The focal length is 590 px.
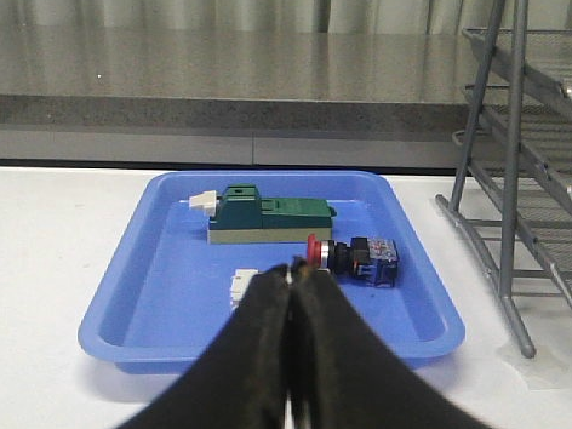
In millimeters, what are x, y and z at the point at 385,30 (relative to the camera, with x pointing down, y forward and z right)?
(-389, 1237, 212)

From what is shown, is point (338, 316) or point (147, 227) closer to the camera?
point (338, 316)

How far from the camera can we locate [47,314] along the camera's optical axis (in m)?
0.47

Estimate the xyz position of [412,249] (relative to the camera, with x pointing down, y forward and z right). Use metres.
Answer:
(0.029, 0.511, 0.108)

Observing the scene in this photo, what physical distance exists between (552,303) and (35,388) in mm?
397

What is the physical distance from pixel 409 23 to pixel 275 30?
283 mm

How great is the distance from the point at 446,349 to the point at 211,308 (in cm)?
18.5

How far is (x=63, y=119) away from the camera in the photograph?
2.404 ft

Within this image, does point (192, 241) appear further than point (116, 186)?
No

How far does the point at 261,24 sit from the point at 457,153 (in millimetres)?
668

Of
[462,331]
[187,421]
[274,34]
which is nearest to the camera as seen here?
[187,421]

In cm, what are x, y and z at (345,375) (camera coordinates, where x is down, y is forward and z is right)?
(2.1, 7.9, 0.8)

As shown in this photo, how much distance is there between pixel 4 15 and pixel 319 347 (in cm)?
140.1

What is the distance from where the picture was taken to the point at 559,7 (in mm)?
1210

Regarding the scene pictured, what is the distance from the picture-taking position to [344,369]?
3.17 inches

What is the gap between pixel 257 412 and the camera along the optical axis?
0.238ft

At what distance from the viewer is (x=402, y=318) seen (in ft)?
1.54

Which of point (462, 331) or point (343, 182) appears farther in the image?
point (343, 182)

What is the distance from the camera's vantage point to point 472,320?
1.563ft

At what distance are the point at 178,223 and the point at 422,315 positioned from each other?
272 millimetres

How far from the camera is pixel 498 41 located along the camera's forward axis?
51.9 cm

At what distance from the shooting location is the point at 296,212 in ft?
1.88

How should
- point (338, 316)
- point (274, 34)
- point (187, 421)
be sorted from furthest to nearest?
1. point (274, 34)
2. point (338, 316)
3. point (187, 421)
